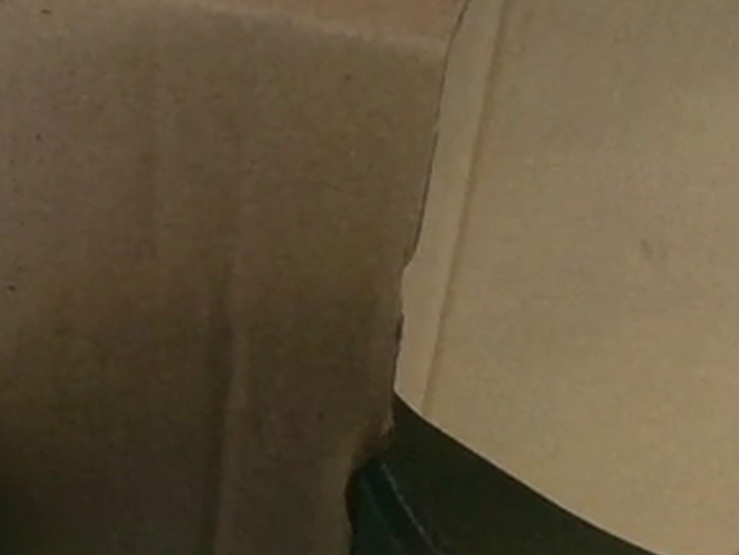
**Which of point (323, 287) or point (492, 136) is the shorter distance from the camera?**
point (323, 287)

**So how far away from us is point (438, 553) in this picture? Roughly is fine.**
3 in

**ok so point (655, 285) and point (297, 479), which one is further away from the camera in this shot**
point (655, 285)

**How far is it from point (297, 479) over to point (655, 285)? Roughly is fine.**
5 in

